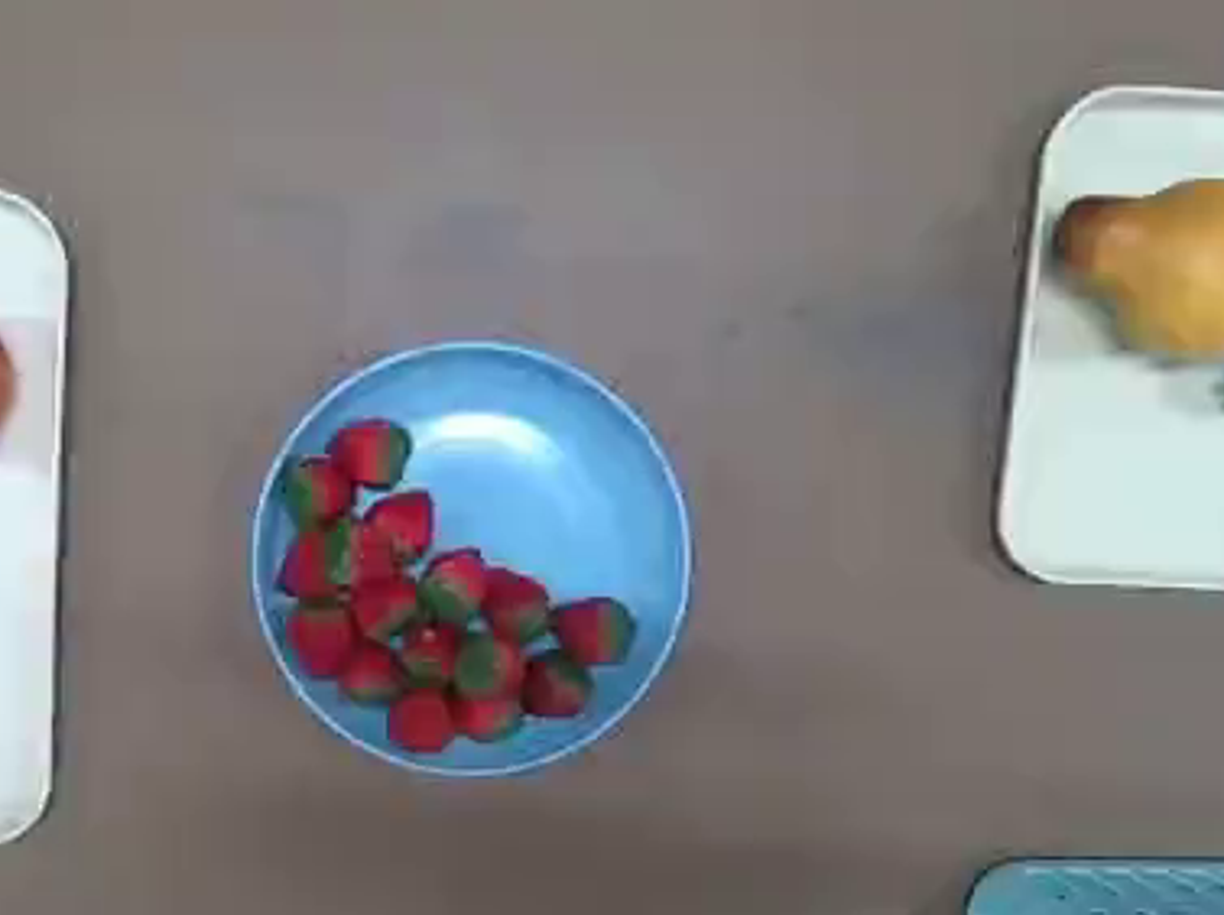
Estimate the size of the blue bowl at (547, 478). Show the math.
Actual span ≈ 19.8 cm
Opposite edges: (254, 559), (689, 559)
Span in the image = 689 − 254 = 435 px
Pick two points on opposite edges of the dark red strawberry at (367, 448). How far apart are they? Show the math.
Actual span ≈ 3.5 cm
Opposite edges: (334, 432), (404, 467)
Span in the image = √((404 − 334)² + (467 − 432)²) = 78 px
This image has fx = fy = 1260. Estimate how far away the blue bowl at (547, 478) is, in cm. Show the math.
Depth = focal length × actual span ÷ span in the image = 1260 × 19.8 ÷ 435 = 57.4 cm
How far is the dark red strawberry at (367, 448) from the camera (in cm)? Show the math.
Depth = focal length × actual span ÷ span in the image = 1260 × 3.5 ÷ 78 = 56.5 cm
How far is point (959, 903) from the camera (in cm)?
62.3
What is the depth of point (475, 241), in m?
0.57
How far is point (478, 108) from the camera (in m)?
0.56
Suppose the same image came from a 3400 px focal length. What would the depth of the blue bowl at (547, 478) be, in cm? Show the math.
Depth = focal length × actual span ÷ span in the image = 3400 × 19.8 ÷ 435 = 154.8 cm
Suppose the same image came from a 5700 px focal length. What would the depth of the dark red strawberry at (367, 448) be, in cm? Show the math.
Depth = focal length × actual span ÷ span in the image = 5700 × 3.5 ÷ 78 = 255.8 cm
